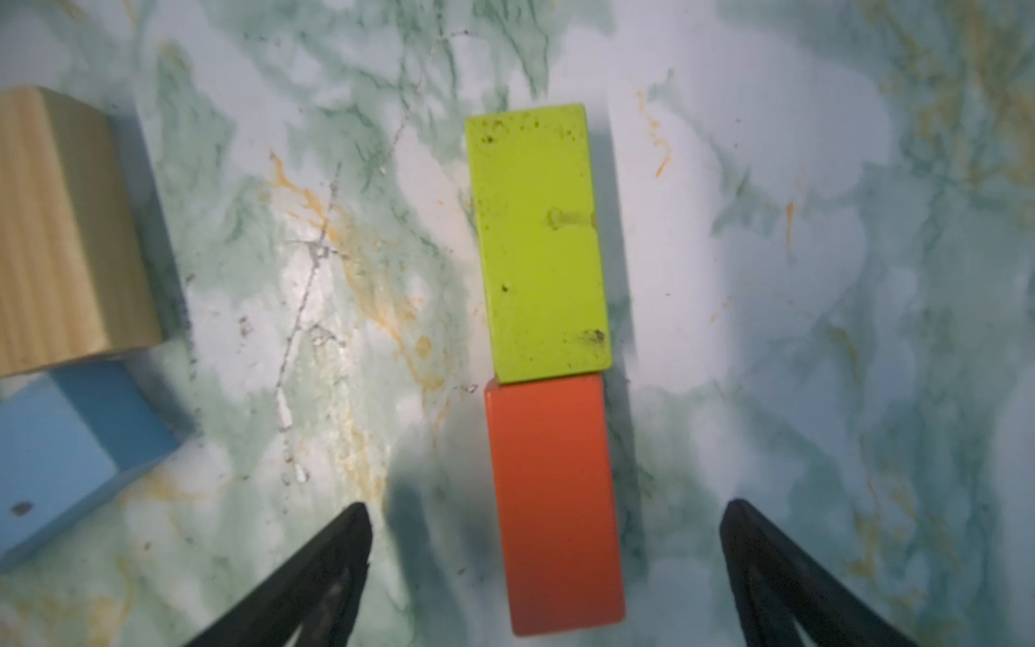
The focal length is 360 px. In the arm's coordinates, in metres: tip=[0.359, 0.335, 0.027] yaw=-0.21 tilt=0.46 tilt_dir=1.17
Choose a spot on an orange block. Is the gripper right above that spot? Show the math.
Orange block: at (553, 503)
Going straight down, the gripper lands at: (539, 522)
Gap right in the picture ≈ 0.002 m
Gap up in the picture ≈ 0.008 m
Picture right, in the arm's axes = (cos(yaw), sin(yaw)) = (cos(-0.21), sin(-0.21)) = (0.978, -0.208)
Picture up, in the arm's axes = (-sin(yaw), cos(yaw)) = (0.208, 0.978)
Move = gap right * picture right + gap up * picture up = 0.002 * (0.978, -0.208) + 0.008 * (0.208, 0.978) = (0.004, 0.007) m
Target = tip + move = (0.359, 0.335) + (0.004, 0.007) = (0.363, 0.342) m
Length of the move = sqrt(0.004^2 + 0.007^2) = 0.008 m
Lined up (within 0.02 m)? 0.008 < 0.02, so yes
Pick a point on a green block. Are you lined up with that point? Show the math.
Green block: at (540, 240)
Going straight down, the gripper lands at: (539, 522)
Gap right in the picture ≈ -0.001 m
Gap up in the picture ≈ 0.067 m
Picture right, in the arm's axes = (cos(yaw), sin(yaw)) = (cos(-0.21), sin(-0.21)) = (0.978, -0.208)
Picture up, in the arm's axes = (-sin(yaw), cos(yaw)) = (0.208, 0.978)
Move = gap right * picture right + gap up * picture up = -0.001 * (0.978, -0.208) + 0.067 * (0.208, 0.978) = (0.013, 0.066) m
Target = tip + move = (0.359, 0.335) + (0.013, 0.066) = (0.372, 0.401) m
Length of the move = sqrt(0.013^2 + 0.066^2) = 0.067 m
Lined up (within 0.02 m)? 0.067 >= 0.02, so no
